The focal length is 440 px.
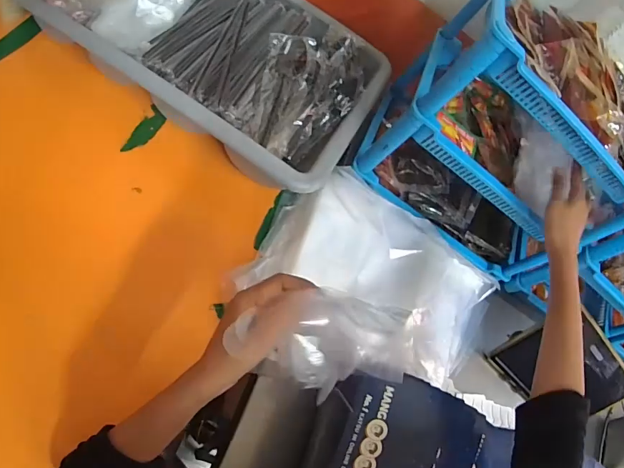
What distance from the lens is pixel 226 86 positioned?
0.497 m

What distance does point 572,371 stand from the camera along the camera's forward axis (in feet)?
1.193

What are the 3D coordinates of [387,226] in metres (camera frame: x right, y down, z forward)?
(0.095, -0.009, 0.550)

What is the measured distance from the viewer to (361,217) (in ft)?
1.765

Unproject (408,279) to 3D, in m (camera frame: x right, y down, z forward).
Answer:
(0.124, 0.059, 0.555)

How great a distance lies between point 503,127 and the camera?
56.0 cm

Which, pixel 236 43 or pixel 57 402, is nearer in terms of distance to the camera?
pixel 57 402

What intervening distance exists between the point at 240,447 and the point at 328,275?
8.85 inches

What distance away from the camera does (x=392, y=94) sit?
0.625 metres

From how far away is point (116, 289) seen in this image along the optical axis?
43.6 centimetres

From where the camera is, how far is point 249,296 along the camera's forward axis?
355 millimetres

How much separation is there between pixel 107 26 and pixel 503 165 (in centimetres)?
54.6

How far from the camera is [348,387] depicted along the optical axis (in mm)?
403

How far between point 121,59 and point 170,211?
0.194m

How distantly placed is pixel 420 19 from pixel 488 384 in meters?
0.570

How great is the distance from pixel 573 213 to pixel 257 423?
41.8cm

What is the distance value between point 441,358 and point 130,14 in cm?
60.9

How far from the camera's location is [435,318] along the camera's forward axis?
1.816ft

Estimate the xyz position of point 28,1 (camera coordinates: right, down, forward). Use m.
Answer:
(-0.371, -0.307, 0.432)
